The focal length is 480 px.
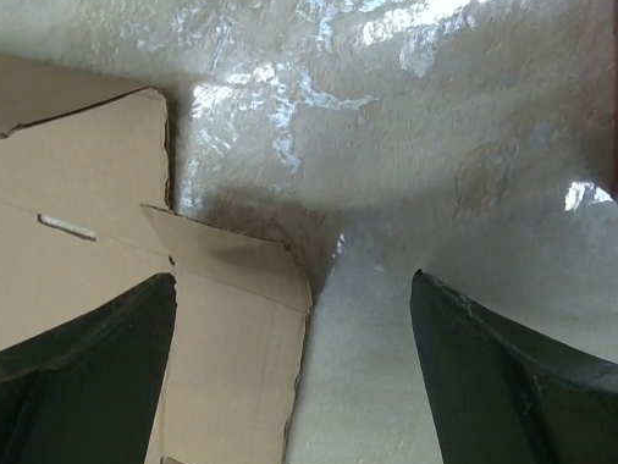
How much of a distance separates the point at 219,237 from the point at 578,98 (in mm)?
117

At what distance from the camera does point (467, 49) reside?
5.07 inches

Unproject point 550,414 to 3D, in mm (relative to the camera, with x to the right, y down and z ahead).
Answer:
(34, 26, 69)

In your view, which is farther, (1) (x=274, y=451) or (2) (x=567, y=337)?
(1) (x=274, y=451)

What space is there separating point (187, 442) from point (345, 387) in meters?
0.087

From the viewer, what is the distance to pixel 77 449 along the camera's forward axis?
82 mm

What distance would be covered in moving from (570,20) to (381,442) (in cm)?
15.1

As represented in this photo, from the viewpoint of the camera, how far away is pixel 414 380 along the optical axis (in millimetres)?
169

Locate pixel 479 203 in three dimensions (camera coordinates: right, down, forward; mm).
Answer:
(50, -8, 141)

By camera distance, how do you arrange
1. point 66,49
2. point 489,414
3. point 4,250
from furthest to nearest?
1. point 4,250
2. point 66,49
3. point 489,414

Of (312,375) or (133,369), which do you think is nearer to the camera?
(133,369)

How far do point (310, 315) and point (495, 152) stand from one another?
8.3cm

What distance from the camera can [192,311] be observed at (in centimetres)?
19.0

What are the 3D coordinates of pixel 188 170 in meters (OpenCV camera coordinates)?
(-0.043, -0.022, 0.168)

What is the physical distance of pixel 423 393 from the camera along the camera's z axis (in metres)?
0.169

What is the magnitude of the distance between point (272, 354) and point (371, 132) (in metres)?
0.092

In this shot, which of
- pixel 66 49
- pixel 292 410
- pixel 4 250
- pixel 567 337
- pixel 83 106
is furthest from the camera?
pixel 4 250

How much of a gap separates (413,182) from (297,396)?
96mm

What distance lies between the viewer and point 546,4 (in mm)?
120

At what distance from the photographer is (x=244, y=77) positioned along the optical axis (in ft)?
0.493

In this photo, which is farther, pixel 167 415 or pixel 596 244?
pixel 167 415

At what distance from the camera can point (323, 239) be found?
0.529ft

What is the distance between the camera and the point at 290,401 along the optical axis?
189mm
